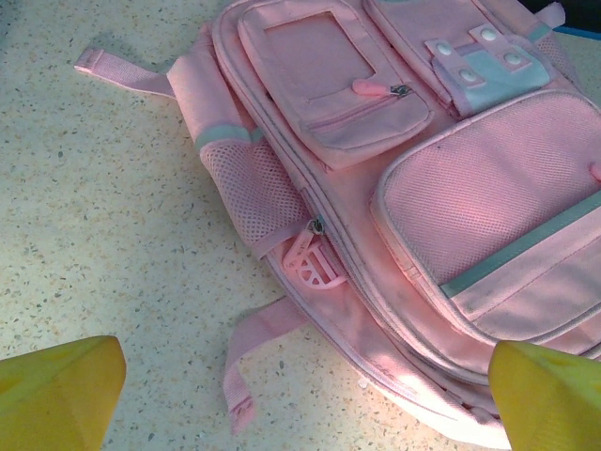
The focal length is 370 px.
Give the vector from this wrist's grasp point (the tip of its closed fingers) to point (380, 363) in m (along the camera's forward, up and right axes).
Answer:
(0.137, -0.053, 0.050)

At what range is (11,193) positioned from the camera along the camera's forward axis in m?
0.26

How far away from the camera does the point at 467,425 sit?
21.7cm

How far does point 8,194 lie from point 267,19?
0.24m

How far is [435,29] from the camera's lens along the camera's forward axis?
1.061 feet

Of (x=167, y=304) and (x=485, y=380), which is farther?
(x=167, y=304)

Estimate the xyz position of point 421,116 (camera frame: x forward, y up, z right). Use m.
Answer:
(0.275, 0.082, 0.091)

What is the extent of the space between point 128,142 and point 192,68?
82 millimetres

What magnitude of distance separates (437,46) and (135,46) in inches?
10.51

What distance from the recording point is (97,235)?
10.52 inches

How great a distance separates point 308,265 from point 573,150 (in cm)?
22.1

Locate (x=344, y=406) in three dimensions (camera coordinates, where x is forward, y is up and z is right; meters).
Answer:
(0.264, -0.132, 0.032)

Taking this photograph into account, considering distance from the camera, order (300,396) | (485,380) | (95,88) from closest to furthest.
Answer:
(485,380) → (300,396) → (95,88)

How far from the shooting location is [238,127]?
0.27 metres

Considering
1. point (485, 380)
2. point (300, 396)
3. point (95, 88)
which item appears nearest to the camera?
point (485, 380)

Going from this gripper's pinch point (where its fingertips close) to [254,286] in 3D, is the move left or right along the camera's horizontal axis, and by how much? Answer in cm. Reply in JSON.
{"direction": "left", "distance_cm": 3.6}

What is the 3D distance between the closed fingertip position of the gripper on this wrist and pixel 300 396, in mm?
189

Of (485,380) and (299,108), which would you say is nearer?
(485,380)

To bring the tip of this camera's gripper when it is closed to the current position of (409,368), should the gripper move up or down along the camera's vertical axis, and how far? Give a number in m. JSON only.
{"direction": "down", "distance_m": 0.055}

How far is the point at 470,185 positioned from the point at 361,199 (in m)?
0.08

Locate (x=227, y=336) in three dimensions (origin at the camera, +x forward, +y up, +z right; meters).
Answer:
(0.263, -0.081, -0.053)

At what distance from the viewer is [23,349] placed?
233 millimetres

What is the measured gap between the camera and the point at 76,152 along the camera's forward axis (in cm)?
28.4

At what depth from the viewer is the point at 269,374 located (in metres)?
0.26

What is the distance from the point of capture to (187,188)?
0.966 feet

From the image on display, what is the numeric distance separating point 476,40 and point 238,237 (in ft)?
0.89
